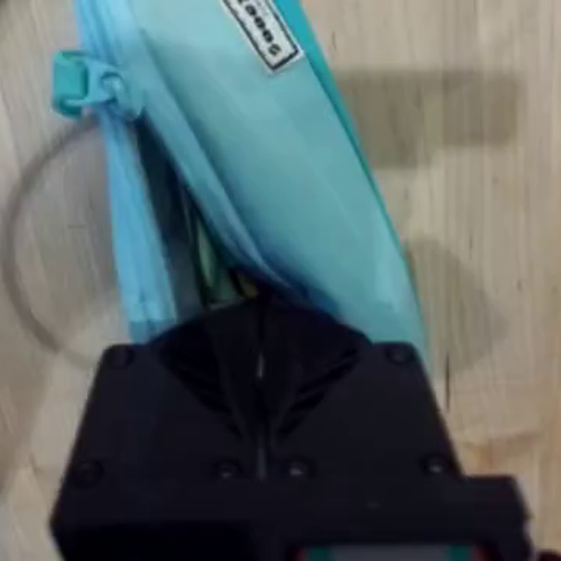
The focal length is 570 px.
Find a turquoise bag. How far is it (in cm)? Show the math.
Pixel: (246, 204)
Edges: (113, 226), (358, 142)
Size in the image = sqrt((358 - 113)^2 + (226 - 142)^2) = 259 px
Real size: about 8.7 cm
Depth = focal length * real size / size in the image = 570 * 8.7 / 259 = 19.1 cm
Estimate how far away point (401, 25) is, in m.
0.231
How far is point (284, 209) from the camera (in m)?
0.188
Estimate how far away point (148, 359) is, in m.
0.161
